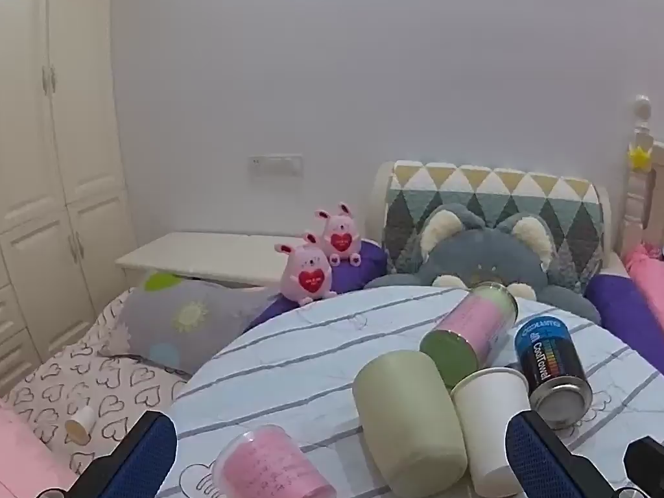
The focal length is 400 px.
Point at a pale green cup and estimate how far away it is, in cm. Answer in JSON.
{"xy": [406, 412], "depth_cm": 27.8}
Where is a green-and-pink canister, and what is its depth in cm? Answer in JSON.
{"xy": [474, 327], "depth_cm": 37.9}
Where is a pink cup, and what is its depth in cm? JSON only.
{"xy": [262, 471], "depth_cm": 24.1}
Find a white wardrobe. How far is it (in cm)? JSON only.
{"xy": [24, 175], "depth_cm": 127.4}
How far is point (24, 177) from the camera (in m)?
1.279
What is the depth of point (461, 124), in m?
1.145
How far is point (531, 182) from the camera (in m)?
1.054
